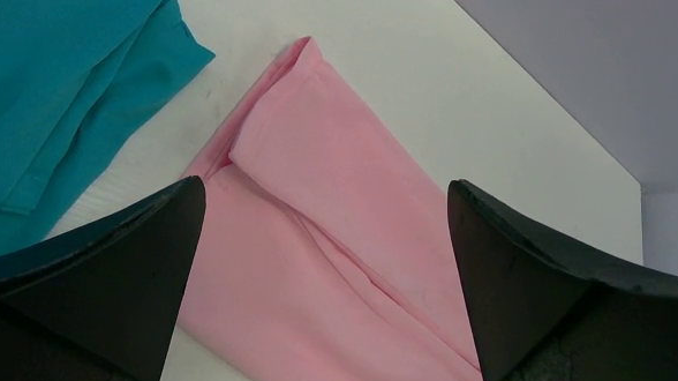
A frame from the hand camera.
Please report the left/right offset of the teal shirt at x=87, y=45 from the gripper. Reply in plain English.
The left/right displacement of the teal shirt relative to the tool tip is 5.2 inches left.
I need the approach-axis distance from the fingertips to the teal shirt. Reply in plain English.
The teal shirt lies ahead of the gripper tips, along the gripper axis, by 4.0 inches.
